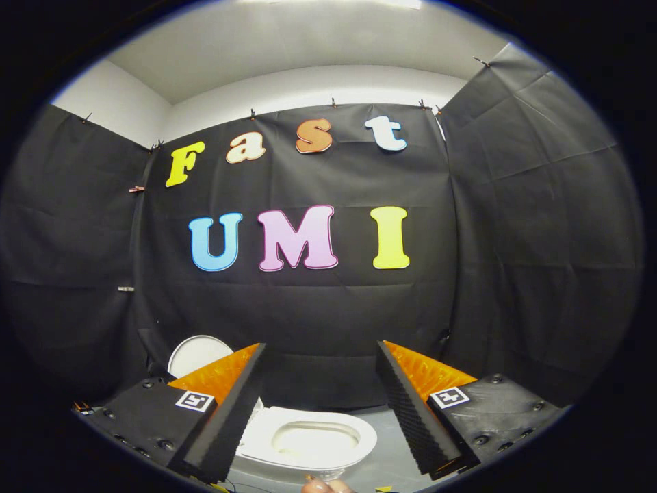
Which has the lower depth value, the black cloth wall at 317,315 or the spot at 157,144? I'd say the black cloth wall at 317,315.
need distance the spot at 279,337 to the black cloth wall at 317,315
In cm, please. Estimated: 23.7cm.
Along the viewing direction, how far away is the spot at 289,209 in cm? The spot at 289,209 sits about 99.2cm away.
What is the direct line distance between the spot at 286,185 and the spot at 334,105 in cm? It comes to 66.8cm.
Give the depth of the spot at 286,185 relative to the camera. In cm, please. Around 100.7cm.
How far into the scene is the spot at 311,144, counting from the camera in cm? Approximately 102.2cm.
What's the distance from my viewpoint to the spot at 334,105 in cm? 104.1cm or so.
